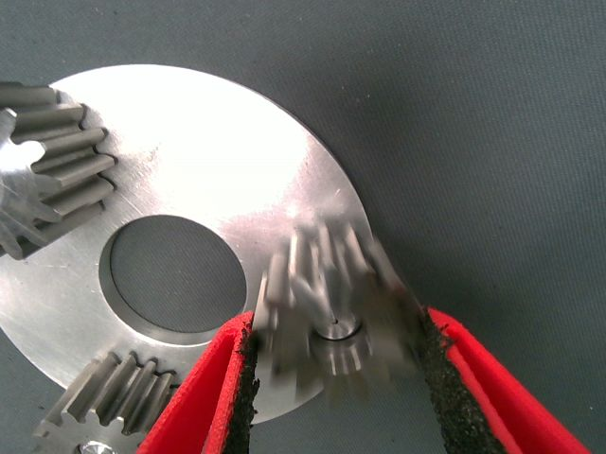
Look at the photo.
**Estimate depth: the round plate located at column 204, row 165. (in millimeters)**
Roughly 108 millimeters from the viewpoint.

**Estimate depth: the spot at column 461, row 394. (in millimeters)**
Roughly 68 millimeters from the viewpoint.

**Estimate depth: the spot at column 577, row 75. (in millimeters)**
Roughly 103 millimeters from the viewpoint.

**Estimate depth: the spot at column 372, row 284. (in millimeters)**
Roughly 85 millimeters from the viewpoint.

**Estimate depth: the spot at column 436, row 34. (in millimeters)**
Roughly 100 millimeters from the viewpoint.

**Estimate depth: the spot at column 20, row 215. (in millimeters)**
Roughly 85 millimeters from the viewpoint.

